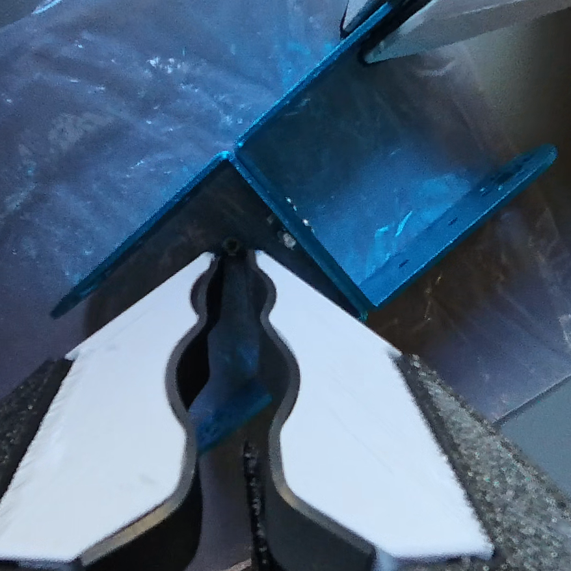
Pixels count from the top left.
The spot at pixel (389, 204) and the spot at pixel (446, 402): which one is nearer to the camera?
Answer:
The spot at pixel (446, 402)
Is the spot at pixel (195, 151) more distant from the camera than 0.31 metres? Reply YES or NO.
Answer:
NO
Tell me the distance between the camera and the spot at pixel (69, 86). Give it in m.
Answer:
~0.145 metres
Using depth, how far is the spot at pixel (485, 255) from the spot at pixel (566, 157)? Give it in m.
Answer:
~0.036 metres
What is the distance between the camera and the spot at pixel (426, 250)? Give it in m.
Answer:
~0.148 metres
